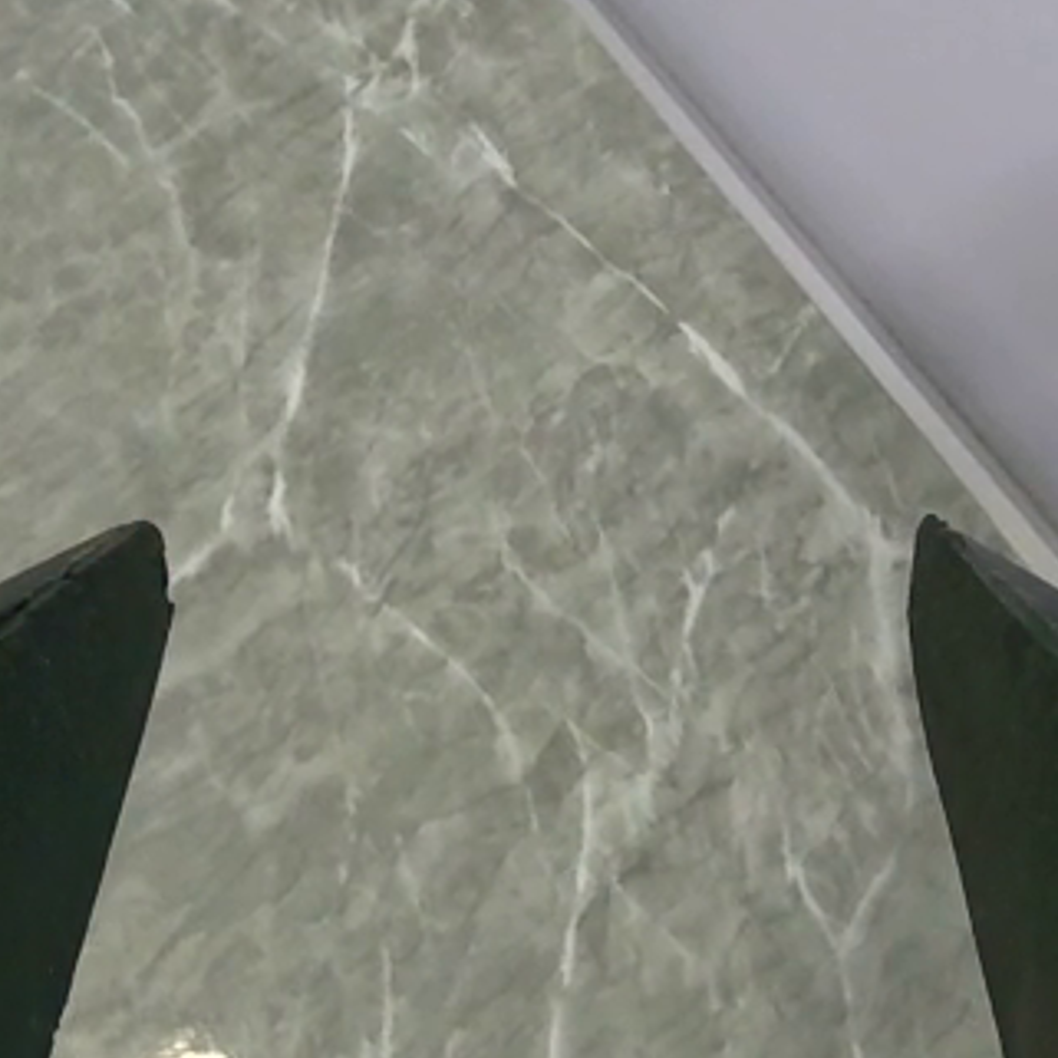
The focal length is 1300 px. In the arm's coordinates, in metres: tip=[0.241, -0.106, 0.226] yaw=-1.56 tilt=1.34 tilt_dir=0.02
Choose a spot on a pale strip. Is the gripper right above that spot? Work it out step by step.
Pale strip: at (802, 262)
Going straight down, the gripper lands at: (620, 836)
Error right in the picture ≈ 0.062 m
Error up in the picture ≈ 0.182 m
Picture right, in the arm's axes = (cos(yaw), sin(yaw)) = (cos(-1.56), sin(-1.56)) = (0.011, -1.000)
Picture up, in the arm's axes = (-sin(yaw), cos(yaw)) = (1.000, 0.011)
Move = error right × picture right + error up × picture up = 0.062 × (0.011, -1.000) + 0.182 × (1.000, 0.011) = (0.183, -0.060) m
Target = tip + move = (0.241, -0.106) + (0.183, -0.060) = (0.424, -0.166) m
Length of the move = √(0.183² + (-0.060)²) = 0.193 m
Lined up (within 0.02 m)? 0.193 ≥ 0.02, so no
